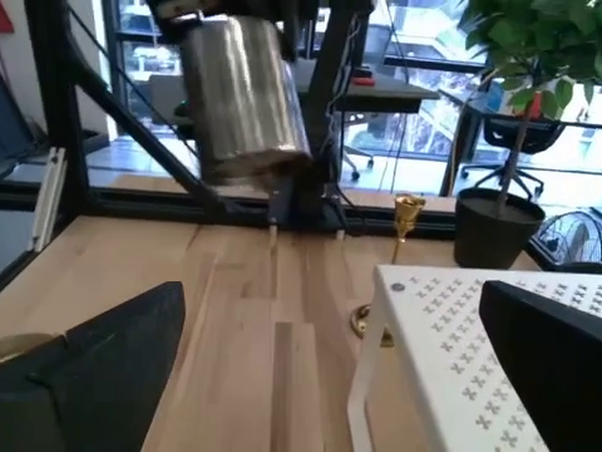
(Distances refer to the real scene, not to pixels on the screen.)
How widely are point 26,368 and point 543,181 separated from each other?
13.298 ft

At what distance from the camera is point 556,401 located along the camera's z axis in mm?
81

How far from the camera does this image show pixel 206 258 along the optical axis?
568 millimetres

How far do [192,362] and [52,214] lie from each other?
333mm

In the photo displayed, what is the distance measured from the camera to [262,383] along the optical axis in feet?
1.267

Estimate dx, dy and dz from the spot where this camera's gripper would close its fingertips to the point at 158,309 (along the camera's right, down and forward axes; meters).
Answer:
(-0.043, 0.000, -0.019)

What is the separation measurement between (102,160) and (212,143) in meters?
3.265

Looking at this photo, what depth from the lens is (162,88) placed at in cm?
119.0

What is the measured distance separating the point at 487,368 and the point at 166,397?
0.904ft

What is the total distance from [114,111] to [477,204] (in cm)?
53.8

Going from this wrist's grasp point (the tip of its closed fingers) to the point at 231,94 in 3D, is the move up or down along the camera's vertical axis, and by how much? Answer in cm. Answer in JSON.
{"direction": "up", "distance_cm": 9.8}

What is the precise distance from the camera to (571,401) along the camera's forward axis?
0.251 ft

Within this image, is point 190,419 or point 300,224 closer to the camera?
point 190,419

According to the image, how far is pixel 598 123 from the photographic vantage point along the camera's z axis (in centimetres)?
217.5

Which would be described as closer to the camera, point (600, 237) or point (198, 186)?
point (198, 186)

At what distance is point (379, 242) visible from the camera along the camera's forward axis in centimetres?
65.4

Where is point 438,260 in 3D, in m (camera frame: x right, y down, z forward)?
(0.209, 0.052, 0.617)

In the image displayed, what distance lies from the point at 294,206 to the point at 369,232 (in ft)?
0.432

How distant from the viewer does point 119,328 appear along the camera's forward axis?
0.249 ft

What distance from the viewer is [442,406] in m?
0.192

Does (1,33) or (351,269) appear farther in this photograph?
(1,33)

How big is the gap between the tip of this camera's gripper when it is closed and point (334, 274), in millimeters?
457

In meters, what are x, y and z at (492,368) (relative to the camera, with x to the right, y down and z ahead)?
(0.103, 0.077, 0.217)

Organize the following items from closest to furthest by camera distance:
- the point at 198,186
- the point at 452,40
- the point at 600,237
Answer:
the point at 198,186, the point at 600,237, the point at 452,40

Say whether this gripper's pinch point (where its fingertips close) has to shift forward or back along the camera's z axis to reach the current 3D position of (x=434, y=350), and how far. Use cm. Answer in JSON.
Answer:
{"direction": "forward", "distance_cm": 11.7}

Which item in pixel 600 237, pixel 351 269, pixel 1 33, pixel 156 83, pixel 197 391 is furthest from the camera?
pixel 1 33

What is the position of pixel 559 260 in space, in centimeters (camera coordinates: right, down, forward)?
(39.6, 5.3, 61.5)
